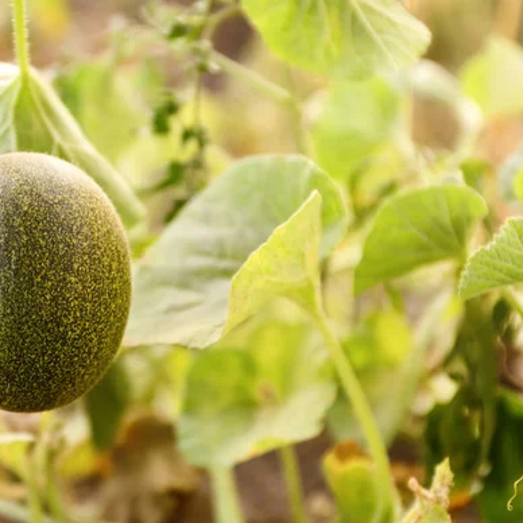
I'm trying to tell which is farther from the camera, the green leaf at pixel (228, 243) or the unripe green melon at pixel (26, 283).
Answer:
I think the green leaf.
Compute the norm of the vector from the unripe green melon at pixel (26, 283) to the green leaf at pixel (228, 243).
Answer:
It comes to 18.0 cm.
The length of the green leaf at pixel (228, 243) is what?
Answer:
It comes to about 13.9 cm.
